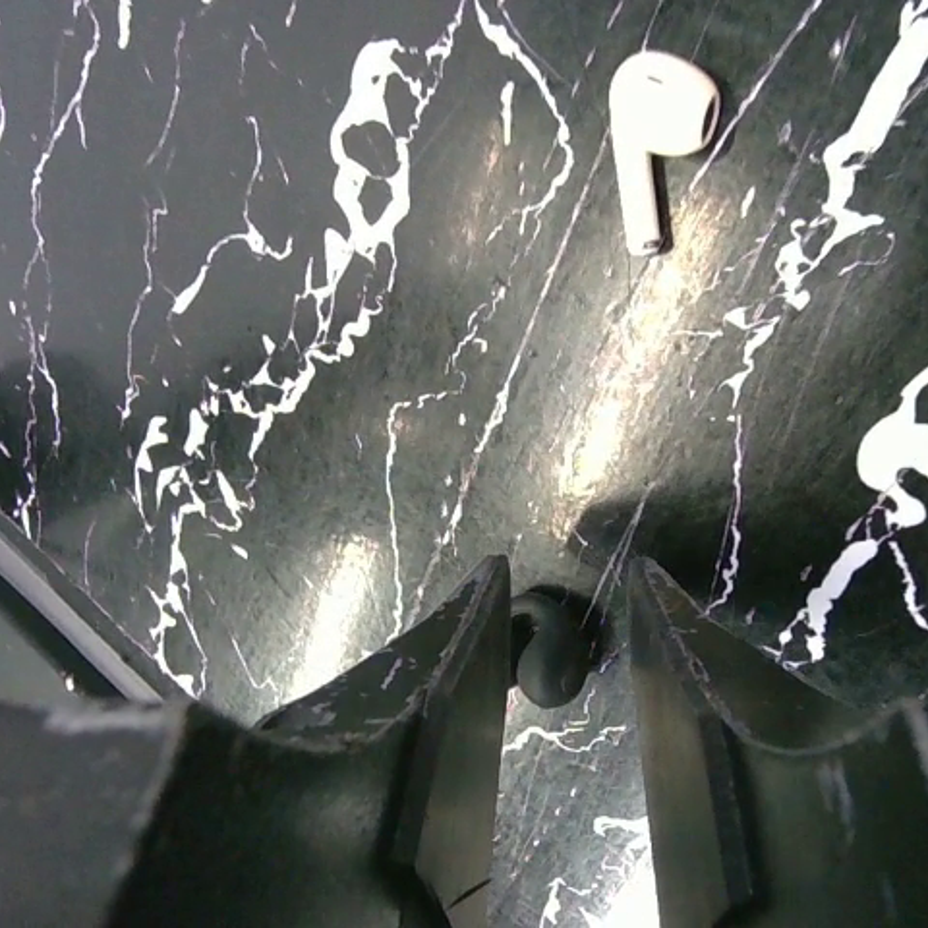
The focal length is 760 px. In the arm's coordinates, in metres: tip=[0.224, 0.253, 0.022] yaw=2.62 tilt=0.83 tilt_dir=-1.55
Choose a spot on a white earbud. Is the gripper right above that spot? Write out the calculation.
White earbud: at (666, 101)
Where the gripper would land: (591, 555)
Gap right in the picture ≈ 0.022 m
Gap up in the picture ≈ 0.083 m
Picture right, in the arm's axes = (cos(yaw), sin(yaw)) = (cos(2.62), sin(2.62)) = (-0.867, 0.498)
Picture up, in the arm's axes = (-sin(yaw), cos(yaw)) = (-0.498, -0.867)
Move = gap right × picture right + gap up × picture up = 0.022 × (-0.867, 0.498) + 0.083 × (-0.498, -0.867) = (-0.060, -0.061) m
Target = tip + move = (0.224, 0.253) + (-0.060, -0.061) = (0.164, 0.192) m
Distance to move = √((-0.060)² + (-0.061)²) = 0.086 m
Lined up (within 0.02 m)? 0.086 ≥ 0.02, so no
